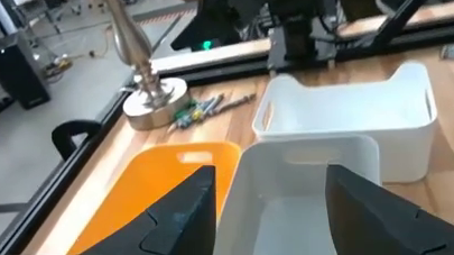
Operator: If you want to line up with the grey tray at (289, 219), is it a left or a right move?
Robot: Right
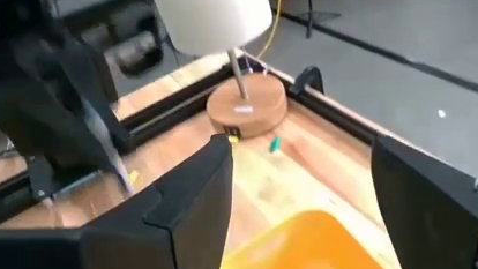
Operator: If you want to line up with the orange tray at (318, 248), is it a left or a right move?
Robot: Right
